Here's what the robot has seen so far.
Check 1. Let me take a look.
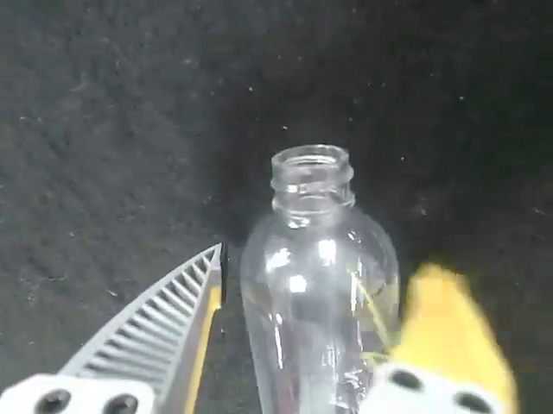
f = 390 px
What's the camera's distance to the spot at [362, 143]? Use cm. 11.5 centimeters.
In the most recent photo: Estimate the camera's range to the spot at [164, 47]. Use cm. 11.2 centimeters.
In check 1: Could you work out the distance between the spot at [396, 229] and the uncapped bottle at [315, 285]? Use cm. 3.6 centimeters.
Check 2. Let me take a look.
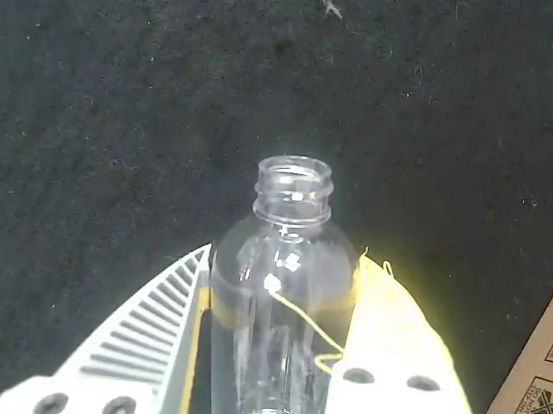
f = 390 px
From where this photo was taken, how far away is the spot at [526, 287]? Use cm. 20.1 centimeters.
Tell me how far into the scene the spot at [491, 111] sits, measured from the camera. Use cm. 21.6 centimeters.
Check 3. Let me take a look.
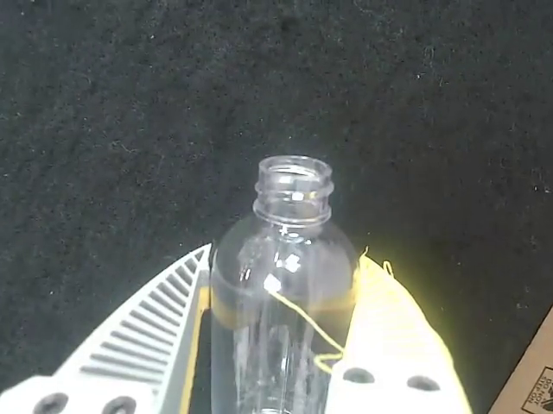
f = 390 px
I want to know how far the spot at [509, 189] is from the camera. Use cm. 20.0 centimeters.
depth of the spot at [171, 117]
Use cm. 18.5 centimeters.
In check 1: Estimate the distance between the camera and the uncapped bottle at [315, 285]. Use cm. 10.5 centimeters.
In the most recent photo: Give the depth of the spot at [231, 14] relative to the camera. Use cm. 19.6 centimeters.
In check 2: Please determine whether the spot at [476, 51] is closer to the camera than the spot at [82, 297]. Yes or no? No.
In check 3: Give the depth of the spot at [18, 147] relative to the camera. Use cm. 17.5 centimeters.
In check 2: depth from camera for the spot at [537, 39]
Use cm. 22.8 centimeters.
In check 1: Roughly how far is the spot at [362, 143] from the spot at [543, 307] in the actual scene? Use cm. 8.2 centimeters.
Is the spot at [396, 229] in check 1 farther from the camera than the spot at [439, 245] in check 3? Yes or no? No.
